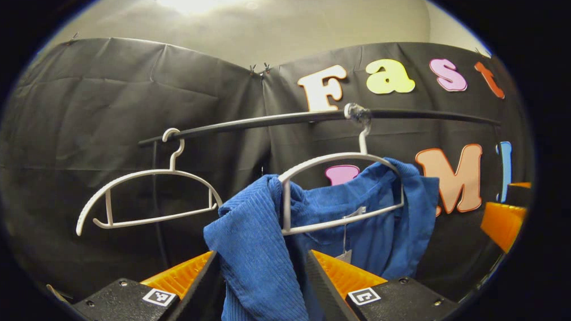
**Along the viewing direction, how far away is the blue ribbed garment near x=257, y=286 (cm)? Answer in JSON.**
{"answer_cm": 11.0}

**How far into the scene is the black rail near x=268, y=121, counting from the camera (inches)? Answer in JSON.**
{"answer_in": 10.3}

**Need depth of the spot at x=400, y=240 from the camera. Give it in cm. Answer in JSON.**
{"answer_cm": 24.4}

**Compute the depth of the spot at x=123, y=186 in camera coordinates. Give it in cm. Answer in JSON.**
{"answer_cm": 38.2}

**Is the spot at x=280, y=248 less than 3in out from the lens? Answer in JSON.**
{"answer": false}

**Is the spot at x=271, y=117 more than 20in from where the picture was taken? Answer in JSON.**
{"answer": false}

